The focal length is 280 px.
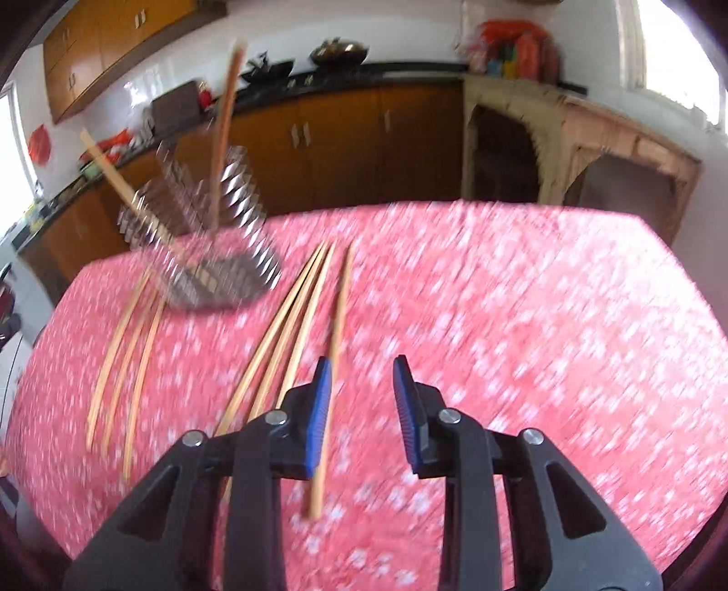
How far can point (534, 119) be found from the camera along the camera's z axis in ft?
1.675

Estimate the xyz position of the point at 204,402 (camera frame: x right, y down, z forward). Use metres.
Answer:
(-0.129, 0.086, 0.190)

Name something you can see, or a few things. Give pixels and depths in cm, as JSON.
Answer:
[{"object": "single wooden chopstick", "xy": [336, 328], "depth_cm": 22.9}]

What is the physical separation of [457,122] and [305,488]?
142.6 cm

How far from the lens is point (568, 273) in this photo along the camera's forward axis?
0.818ft

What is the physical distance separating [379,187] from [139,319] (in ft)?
4.273

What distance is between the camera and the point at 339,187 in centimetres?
135.7

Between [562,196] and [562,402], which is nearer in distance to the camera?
[562,402]

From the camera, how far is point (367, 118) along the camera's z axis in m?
1.095

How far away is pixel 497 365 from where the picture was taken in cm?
19.1

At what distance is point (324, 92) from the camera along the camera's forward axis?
39.07 inches

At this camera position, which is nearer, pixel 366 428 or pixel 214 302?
pixel 366 428

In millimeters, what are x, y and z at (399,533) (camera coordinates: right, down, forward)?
(21, 139, 119)

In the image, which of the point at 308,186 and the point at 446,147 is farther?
the point at 308,186

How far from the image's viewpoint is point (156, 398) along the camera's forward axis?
191 millimetres

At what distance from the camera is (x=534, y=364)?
18.6 cm

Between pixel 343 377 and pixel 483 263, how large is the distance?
184mm

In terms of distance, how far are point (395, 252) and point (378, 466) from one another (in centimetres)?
21.1
